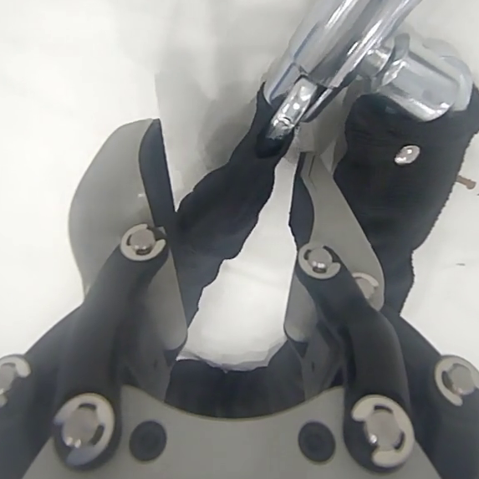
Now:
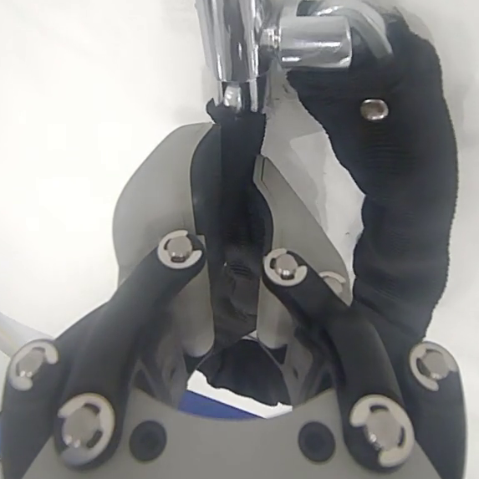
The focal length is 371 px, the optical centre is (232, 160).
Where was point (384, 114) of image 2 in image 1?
moved
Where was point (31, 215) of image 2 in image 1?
[58, 298]
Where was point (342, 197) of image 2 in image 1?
hidden
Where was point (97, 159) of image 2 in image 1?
hidden
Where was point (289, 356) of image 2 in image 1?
on the gripper
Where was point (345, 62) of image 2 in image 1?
moved
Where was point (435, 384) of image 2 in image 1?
on the gripper
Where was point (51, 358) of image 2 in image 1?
on the gripper
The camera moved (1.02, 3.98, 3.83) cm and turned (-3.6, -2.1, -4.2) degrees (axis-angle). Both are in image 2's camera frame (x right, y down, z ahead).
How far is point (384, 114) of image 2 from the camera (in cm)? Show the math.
Match in image 1: it moved, so can't triangulate
Depth by eye ≈ 9.3 cm
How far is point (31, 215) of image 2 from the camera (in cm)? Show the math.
Match in image 1: (58, 298)
Lens distortion: small
With the camera's turn undone = (58, 298) rotated by (3.6, 2.1, 4.2) degrees = (69, 258)
Shift in y = 258 - 215 = 43 px
Pixels from centre = 258 - 160 = 98 px
Depth = (focal length × move down - pixels from centre × move ahead) / shift = (371 × 3.98 - 98 × 3.83) / 43 = (1476.58 - 375.34) / 43 = 1101.24 / 43 = 25.6 cm
